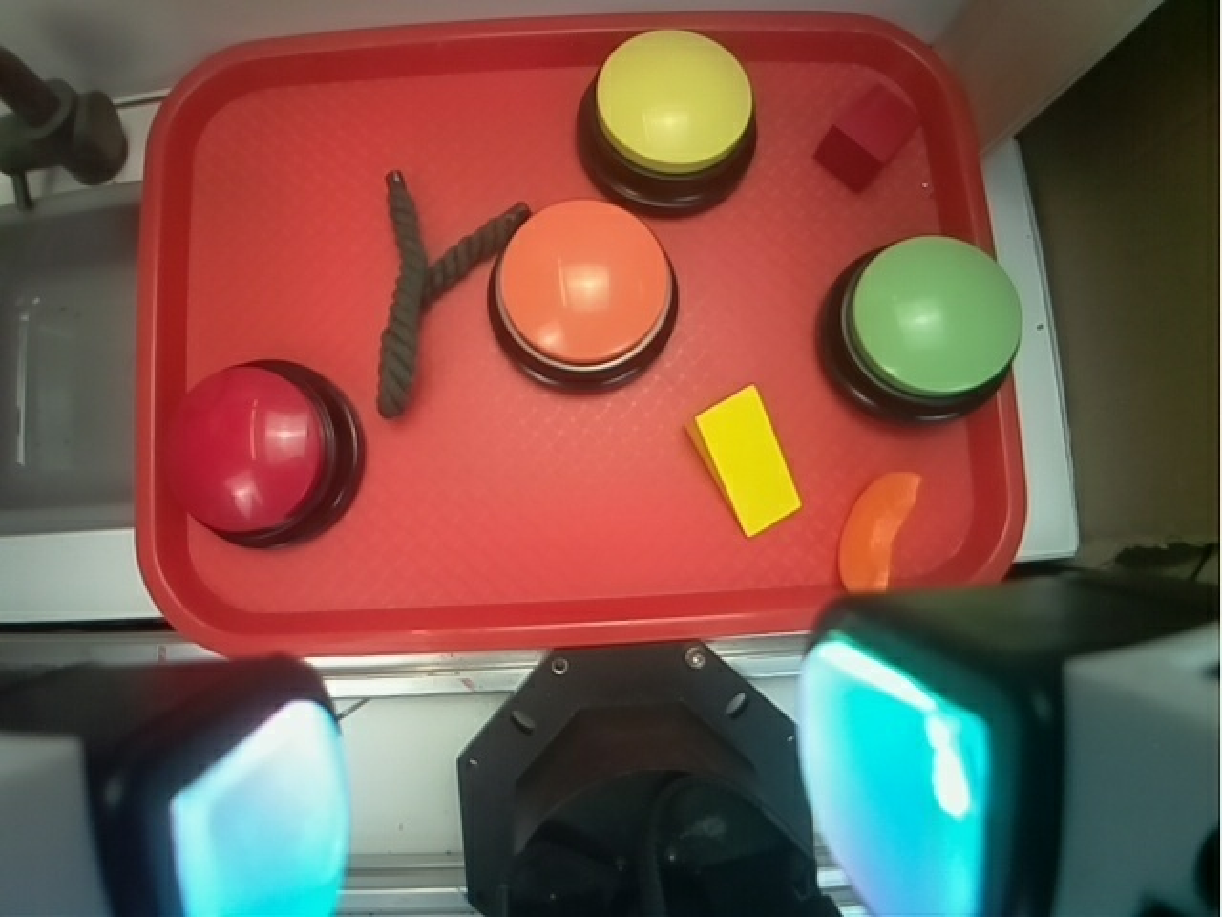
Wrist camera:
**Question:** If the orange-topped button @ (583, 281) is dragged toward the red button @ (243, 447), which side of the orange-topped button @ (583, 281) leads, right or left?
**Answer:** Left.

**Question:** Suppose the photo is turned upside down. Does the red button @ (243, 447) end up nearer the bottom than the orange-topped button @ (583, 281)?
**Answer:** No.

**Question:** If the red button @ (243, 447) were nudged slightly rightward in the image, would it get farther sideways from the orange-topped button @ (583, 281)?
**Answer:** No.

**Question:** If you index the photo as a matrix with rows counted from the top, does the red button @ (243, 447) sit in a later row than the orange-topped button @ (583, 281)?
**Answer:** Yes.

